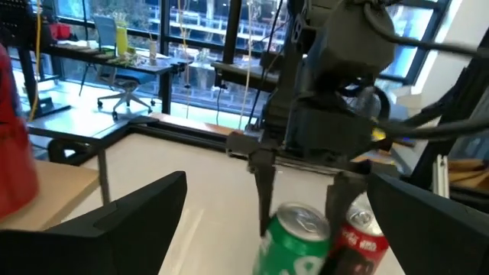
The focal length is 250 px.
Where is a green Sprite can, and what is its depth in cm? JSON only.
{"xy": [294, 247], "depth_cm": 22.5}
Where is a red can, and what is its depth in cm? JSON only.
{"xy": [361, 247], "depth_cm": 25.4}
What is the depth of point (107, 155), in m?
0.521
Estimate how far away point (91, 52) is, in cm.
181.9
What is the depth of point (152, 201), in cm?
7.7
